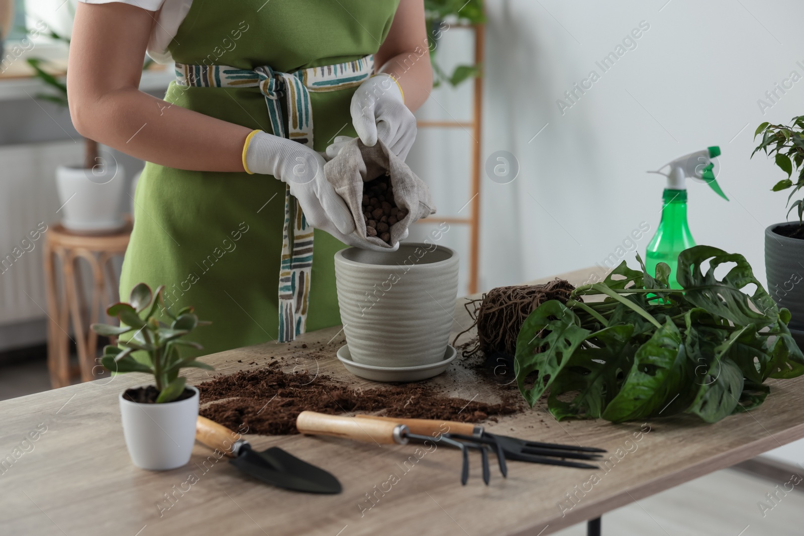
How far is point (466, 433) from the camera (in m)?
2.222
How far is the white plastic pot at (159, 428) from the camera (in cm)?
218.6
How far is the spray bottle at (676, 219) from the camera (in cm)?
269.2
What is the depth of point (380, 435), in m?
2.238
